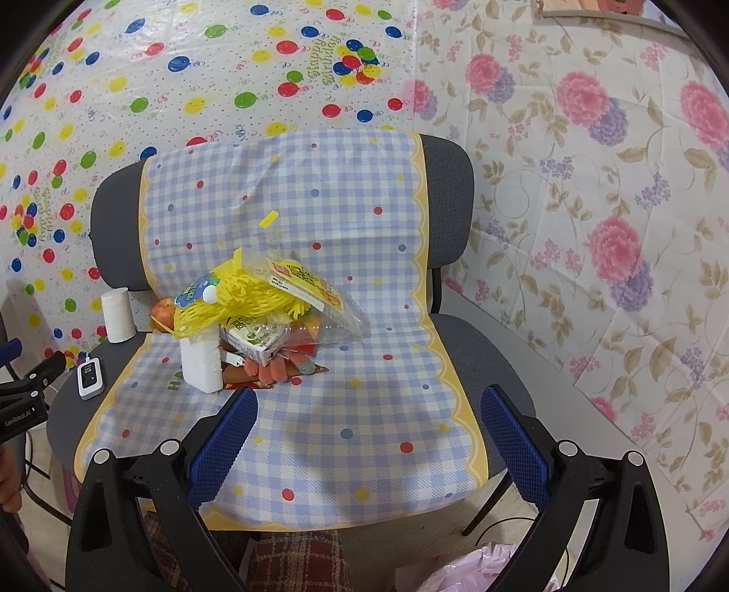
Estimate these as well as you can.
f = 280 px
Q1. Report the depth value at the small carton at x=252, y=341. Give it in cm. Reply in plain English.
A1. Looking through the camera, the small carton at x=252, y=341 is about 33.0 centimeters away.

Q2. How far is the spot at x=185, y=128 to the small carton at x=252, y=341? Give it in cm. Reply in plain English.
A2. As the crow flies, the spot at x=185, y=128 to the small carton at x=252, y=341 is 54.7 centimeters.

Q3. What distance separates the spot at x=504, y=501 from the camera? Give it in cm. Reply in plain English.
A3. The spot at x=504, y=501 appears at a camera distance of 59.5 centimeters.

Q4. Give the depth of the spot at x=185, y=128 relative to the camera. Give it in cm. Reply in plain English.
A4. The camera sees the spot at x=185, y=128 at a depth of 44.3 centimeters.

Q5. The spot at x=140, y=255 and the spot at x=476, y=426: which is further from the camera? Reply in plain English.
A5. Of the two, the spot at x=140, y=255 and the spot at x=476, y=426, the farther is the spot at x=140, y=255.

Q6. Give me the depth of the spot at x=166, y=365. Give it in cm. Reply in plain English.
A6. Relative to the camera, the spot at x=166, y=365 sits at a depth of 38.8 centimeters.

